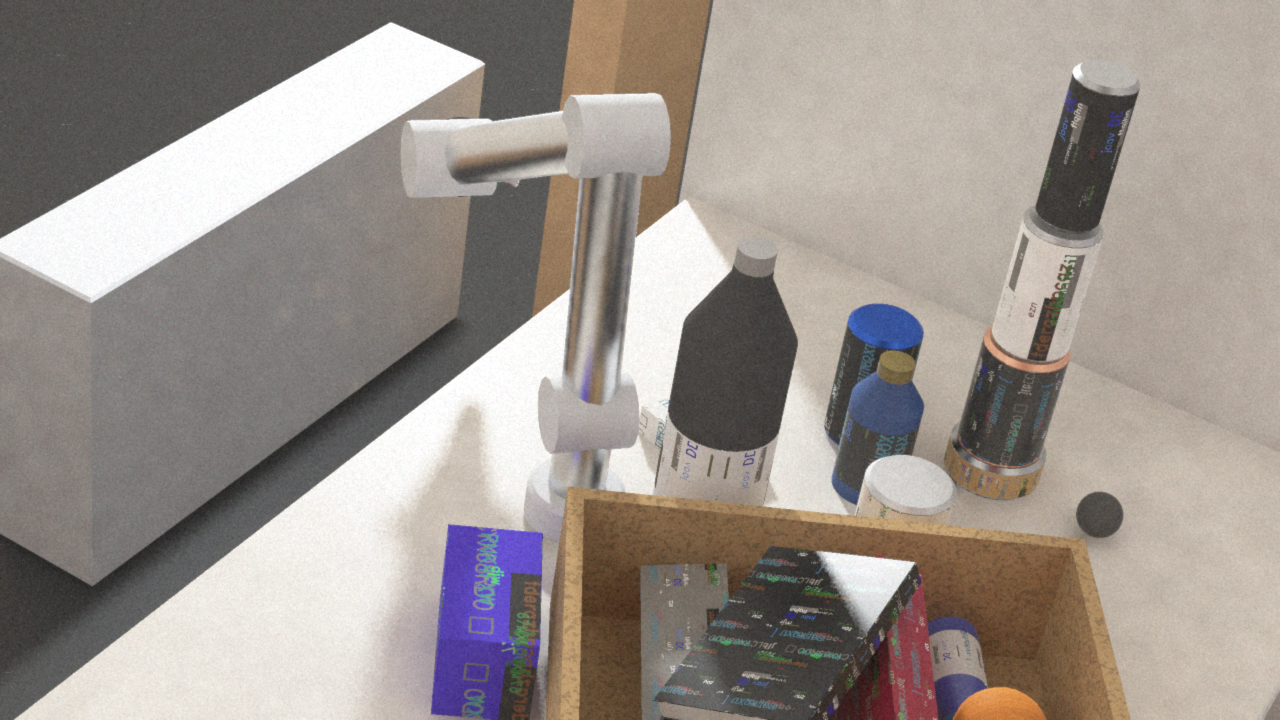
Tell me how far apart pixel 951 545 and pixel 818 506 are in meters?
0.214

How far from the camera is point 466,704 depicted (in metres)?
1.652

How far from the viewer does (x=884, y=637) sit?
1.606 meters

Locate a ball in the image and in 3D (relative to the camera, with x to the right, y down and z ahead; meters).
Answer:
[1099, 514], at (0.389, 0.131, 1.911)

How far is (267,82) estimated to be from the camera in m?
3.804

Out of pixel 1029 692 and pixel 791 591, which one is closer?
pixel 791 591

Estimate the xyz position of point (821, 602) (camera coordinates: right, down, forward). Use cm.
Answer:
(13.0, 17.3, 161.5)

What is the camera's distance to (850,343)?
193.6cm

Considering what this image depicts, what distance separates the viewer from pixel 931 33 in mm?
2072

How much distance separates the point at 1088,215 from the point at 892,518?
0.956 ft

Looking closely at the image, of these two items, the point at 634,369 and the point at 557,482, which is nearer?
the point at 557,482

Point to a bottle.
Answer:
[878, 422]

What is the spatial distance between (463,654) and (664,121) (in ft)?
1.367

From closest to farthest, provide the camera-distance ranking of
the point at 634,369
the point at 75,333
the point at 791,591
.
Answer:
the point at 791,591 < the point at 634,369 < the point at 75,333

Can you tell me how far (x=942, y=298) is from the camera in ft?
7.207

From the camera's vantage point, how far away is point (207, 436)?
284.3 cm

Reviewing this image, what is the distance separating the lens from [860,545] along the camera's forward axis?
1723mm

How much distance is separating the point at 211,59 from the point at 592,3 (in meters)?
1.163

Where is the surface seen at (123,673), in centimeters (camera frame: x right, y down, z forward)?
(-37.7, 22.9, 164.9)
